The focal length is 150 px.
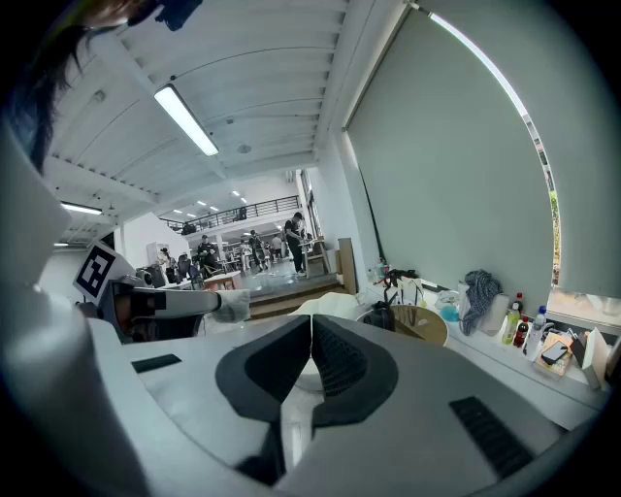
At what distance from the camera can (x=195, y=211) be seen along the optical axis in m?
4.510

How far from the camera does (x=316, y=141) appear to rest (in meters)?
2.311

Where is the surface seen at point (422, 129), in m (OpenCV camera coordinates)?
(0.795, -0.833, 0.738)

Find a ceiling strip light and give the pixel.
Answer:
(191, 118)

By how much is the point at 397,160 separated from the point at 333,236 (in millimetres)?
2088

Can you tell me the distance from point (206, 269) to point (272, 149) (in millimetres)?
3515

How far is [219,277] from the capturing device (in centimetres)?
254.2

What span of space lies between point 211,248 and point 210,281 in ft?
6.983

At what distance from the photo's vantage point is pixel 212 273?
11.595 ft

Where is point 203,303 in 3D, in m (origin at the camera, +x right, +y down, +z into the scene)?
(-0.121, 0.065, 0.135)

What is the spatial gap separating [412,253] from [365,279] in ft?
2.683

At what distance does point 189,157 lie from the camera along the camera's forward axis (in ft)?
6.060

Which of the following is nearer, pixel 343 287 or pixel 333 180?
pixel 333 180

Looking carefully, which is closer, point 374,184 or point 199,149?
point 374,184

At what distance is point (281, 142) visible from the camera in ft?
7.516

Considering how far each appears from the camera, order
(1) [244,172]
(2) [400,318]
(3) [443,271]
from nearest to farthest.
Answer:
(3) [443,271]
(2) [400,318]
(1) [244,172]

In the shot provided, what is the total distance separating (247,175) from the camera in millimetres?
2692

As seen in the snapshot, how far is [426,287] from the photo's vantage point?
117.6 cm
